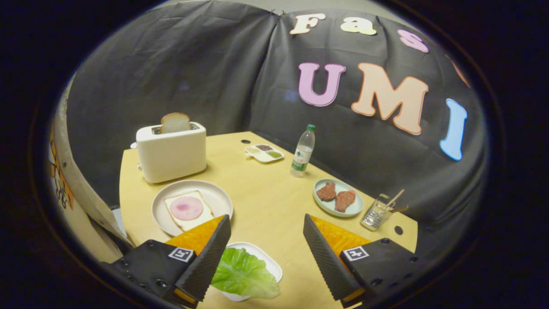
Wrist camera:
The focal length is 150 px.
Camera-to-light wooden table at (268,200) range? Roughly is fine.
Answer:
0.44 m
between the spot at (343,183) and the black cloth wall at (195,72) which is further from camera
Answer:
the black cloth wall at (195,72)
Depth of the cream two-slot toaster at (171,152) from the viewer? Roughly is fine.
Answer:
0.36 m
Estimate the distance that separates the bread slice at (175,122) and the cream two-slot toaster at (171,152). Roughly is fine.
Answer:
0.10 m
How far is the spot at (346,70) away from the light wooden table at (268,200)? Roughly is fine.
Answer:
0.77 m
